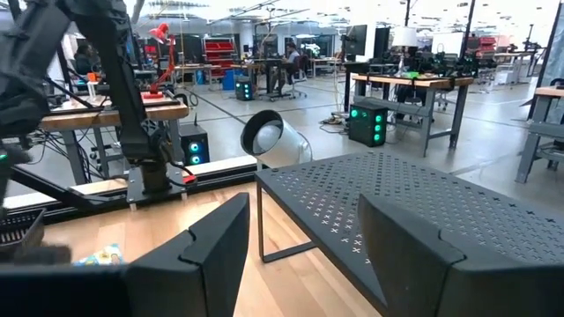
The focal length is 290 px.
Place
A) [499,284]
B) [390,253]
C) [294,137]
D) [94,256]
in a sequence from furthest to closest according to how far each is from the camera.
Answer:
[294,137], [94,256], [390,253], [499,284]

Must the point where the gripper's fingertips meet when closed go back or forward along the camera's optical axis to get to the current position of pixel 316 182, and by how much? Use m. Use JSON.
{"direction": "forward", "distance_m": 0.249}

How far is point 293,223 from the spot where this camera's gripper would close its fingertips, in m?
0.453

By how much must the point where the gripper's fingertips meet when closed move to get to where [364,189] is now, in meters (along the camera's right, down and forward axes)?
(0.089, 0.020, 0.230)

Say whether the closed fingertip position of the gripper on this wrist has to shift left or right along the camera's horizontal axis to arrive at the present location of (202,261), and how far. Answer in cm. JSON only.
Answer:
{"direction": "left", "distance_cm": 2.6}

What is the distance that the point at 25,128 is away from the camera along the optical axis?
33.1cm

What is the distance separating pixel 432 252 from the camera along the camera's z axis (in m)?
0.064

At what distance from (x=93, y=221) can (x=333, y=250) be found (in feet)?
1.754

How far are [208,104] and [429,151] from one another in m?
3.683

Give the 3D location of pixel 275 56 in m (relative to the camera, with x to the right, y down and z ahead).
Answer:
(-0.093, -1.815, 5.183)

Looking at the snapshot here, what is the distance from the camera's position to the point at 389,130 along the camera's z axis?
12.790ft

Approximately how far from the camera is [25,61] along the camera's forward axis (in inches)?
14.29

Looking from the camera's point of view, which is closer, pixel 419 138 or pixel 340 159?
pixel 340 159

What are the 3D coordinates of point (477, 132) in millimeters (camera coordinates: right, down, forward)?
(2692, -333, 3884)

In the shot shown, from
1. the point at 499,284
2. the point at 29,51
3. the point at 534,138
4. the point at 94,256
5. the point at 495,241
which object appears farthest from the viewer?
the point at 534,138

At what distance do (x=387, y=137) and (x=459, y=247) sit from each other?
3.831m

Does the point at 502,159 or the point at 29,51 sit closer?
the point at 29,51

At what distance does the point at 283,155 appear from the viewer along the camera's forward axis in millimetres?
602

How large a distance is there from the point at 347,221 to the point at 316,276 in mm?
182

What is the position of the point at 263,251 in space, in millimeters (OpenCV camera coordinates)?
(-26, 150, 452)

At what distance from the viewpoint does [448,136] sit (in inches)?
145.38

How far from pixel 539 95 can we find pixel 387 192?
2.939 m

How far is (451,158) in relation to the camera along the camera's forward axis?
9.972 ft

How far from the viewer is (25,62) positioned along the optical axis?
14.28 inches

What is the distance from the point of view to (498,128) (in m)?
3.998

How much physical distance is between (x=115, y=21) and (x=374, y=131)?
326.9 centimetres

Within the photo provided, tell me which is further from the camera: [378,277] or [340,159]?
[340,159]
